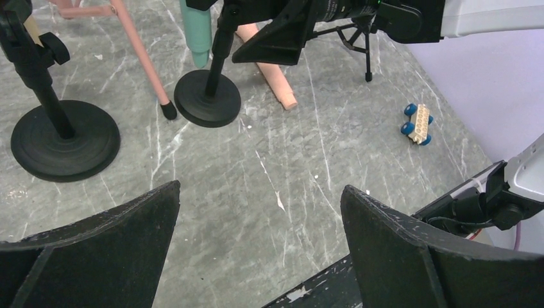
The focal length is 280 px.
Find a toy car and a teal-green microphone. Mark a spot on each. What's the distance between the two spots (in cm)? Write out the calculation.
Toy car: at (414, 128), depth ≈ 59.6 cm
Teal-green microphone: at (197, 18), depth ≈ 30.5 cm
Difference across the image ≈ 40.3 cm
Depth difference = 59.6 − 30.5 = 29.1 cm
Distance = √(difference across the image² + depth difference²) = √(40.3² + 29.1²) = 49.7 cm
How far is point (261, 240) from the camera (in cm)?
39.5
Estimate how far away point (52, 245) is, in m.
0.06
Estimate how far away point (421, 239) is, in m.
0.08
